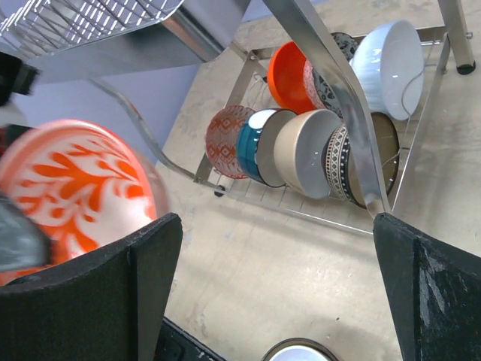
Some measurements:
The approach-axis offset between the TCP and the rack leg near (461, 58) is 31.7 cm.
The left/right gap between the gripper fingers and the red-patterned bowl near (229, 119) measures 7.6 cm to the left.
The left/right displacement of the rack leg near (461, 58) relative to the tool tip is 24.1 cm to the right.
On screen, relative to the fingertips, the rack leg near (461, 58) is higher.
